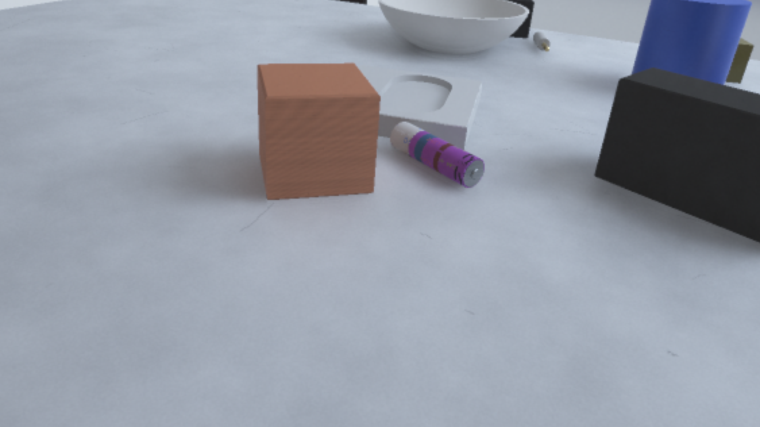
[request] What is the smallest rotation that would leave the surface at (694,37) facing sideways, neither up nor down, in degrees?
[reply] 0
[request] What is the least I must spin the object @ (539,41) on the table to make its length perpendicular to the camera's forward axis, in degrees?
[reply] 84
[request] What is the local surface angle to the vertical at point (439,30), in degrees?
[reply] 33
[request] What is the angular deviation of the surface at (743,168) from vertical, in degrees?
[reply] 0
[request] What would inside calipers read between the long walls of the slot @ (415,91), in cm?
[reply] 3.8
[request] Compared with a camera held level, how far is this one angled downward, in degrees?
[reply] 31
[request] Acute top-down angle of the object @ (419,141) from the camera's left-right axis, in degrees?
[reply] 51
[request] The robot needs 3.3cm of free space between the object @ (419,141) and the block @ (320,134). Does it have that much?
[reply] No
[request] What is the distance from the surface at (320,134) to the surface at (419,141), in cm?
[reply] 6.0
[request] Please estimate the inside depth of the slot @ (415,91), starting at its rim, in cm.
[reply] 0.4
